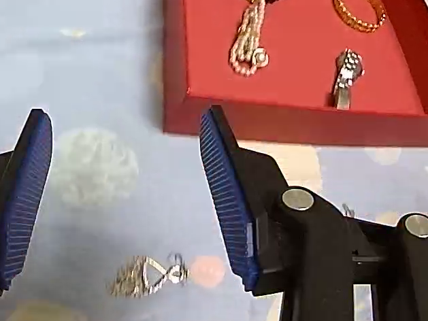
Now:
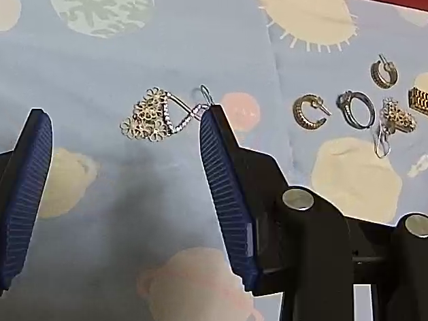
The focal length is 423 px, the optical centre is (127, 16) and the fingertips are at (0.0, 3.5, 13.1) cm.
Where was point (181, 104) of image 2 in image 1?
[157, 268]
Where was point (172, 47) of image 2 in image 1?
[152, 217]
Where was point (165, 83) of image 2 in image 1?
[144, 251]
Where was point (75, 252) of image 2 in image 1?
out of view
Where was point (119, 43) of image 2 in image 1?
[106, 213]
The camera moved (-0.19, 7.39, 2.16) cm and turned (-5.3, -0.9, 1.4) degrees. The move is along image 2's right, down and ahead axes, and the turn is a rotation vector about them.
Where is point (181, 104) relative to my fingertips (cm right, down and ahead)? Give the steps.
In image 1: (157, 268)
Lens distortion: too large to triangulate
Depth ≈ 18.2 cm
Right of the camera = (x - centre x) · depth / focal length = (181 - 127) · 18.2 / 423 = 2.3 cm
Down from the camera = (y - centre y) · depth / focal length = (104 - 16) · 18.2 / 423 = 3.8 cm
From the fingertips = (right, down, depth) - fingertips = (2.3, 3.8, 18.2) - (0.0, 3.5, 13.1) = (2.3, 0.3, 5.1) cm
Would the fingertips close on that exact spot? no
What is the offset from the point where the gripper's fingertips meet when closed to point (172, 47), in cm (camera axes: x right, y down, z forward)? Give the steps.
In image 1: (152, 217)
Lens distortion: too large to triangulate
Depth ≈ 19.8 cm
Right of the camera = (x - centre x) · depth / focal length = (172 - 127) · 19.8 / 423 = 2.1 cm
Down from the camera = (y - centre y) · depth / focal length = (47 - 16) · 19.8 / 423 = 1.5 cm
From the fingertips = (right, down, depth) - fingertips = (2.1, 1.5, 19.8) - (0.0, 3.5, 13.1) = (2.1, -2.0, 6.7) cm
Would the fingertips close on that exact spot? no
